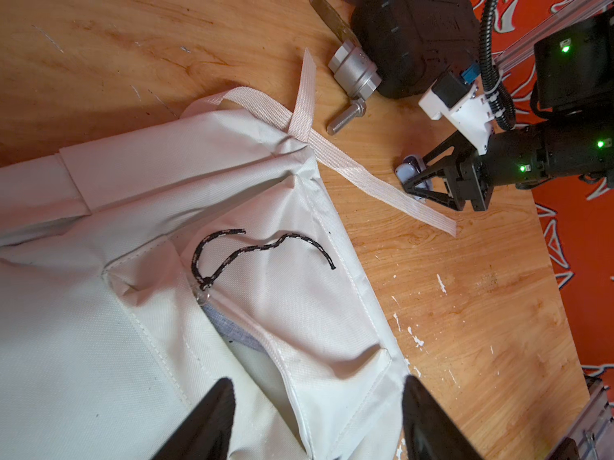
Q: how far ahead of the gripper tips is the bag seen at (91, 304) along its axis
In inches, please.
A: Roughly 2.5 in
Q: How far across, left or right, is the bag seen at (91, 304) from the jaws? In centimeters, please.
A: Left 12.7 cm
